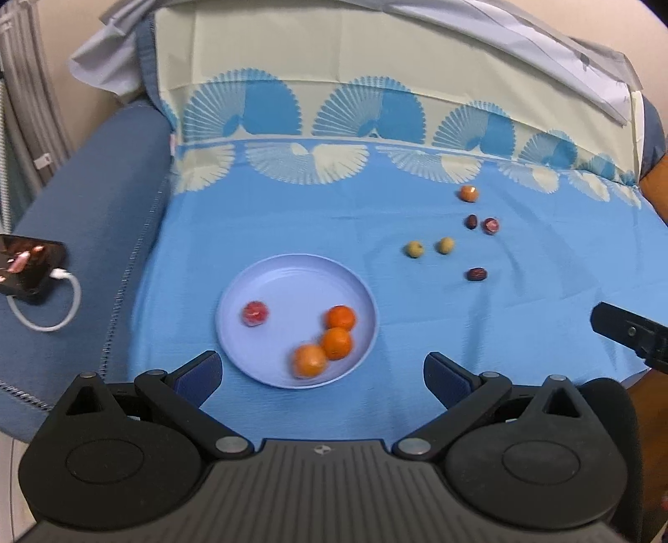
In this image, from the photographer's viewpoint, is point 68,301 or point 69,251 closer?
point 68,301

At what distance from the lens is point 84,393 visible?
7.0cm

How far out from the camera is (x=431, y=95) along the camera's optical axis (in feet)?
2.019

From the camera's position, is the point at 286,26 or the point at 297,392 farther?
the point at 286,26

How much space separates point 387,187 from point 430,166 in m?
0.159

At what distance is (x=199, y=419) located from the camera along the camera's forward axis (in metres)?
0.068

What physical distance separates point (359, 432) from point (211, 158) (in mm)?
607

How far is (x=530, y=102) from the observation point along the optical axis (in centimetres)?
61.8

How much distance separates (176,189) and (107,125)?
0.727ft

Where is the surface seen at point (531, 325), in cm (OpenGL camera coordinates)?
(31.6, -7.1, -39.7)

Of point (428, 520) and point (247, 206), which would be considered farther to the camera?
point (247, 206)

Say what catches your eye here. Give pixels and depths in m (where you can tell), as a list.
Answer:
- pale lilac plate [292,276]: 0.435 m
- phone [25,267]
- red fruit [255,313]: 0.374 m

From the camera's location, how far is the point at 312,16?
0.473 meters

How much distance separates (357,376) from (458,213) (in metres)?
0.388

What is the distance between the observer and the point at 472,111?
0.644 meters

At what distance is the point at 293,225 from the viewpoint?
518 mm

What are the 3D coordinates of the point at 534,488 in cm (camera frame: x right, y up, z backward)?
(4.0, -4.0, -3.9)

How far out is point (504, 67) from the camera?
21.94 inches
